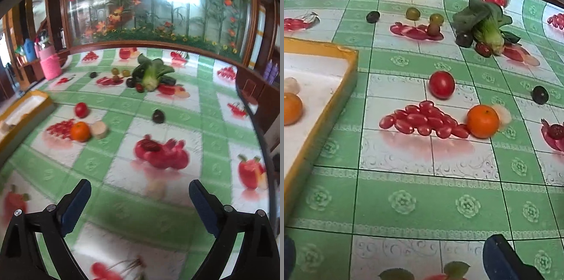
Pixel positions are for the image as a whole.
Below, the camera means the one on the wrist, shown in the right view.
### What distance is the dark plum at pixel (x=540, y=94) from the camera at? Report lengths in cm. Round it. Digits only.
32

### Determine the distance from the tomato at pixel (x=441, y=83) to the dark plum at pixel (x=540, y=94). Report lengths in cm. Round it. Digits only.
16

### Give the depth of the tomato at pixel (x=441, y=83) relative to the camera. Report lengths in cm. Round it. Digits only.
28

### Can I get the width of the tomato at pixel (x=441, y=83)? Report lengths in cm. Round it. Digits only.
3

